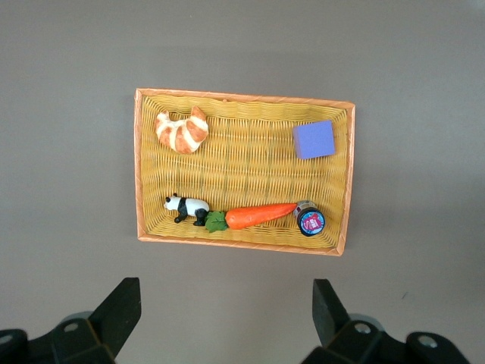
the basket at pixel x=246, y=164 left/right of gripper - Right.
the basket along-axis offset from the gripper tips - 438 millimetres.
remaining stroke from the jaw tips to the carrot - 414 millimetres.
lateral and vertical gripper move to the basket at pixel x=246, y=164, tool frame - 13 millimetres right; 65 millimetres up.
